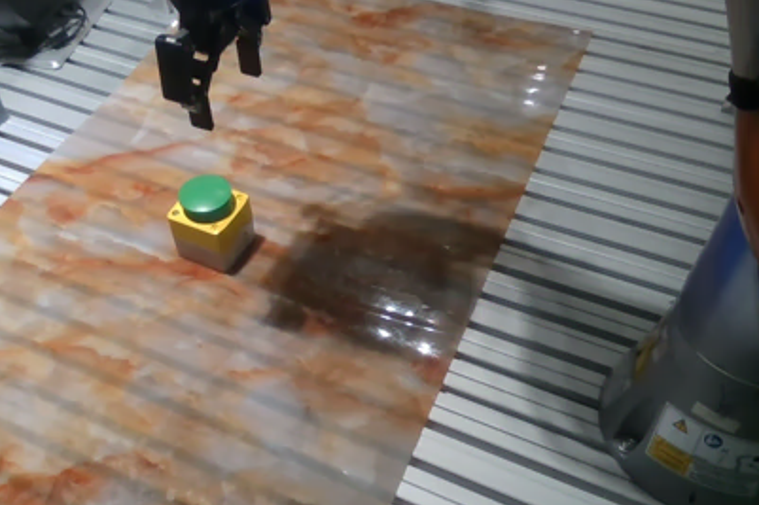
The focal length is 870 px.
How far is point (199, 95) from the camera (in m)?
0.75
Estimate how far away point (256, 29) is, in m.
0.80
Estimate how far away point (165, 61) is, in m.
0.72
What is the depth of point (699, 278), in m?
0.68
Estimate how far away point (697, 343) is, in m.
0.67
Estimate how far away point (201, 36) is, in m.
0.73
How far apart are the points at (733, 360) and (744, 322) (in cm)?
2.9
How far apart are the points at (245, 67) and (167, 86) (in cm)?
12.5
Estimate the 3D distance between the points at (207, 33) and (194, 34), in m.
0.01
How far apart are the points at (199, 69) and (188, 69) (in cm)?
2.7
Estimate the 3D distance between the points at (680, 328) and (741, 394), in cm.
7.0
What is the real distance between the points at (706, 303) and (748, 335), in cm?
4.0
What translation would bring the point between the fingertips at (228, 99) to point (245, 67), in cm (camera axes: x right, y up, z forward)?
1.4, 3.6, 2.1
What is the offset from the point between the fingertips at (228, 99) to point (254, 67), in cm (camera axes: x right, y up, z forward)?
2.3, 3.4, 1.6
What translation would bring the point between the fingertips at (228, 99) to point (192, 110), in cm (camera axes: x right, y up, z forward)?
-2.5, -2.1, -5.2
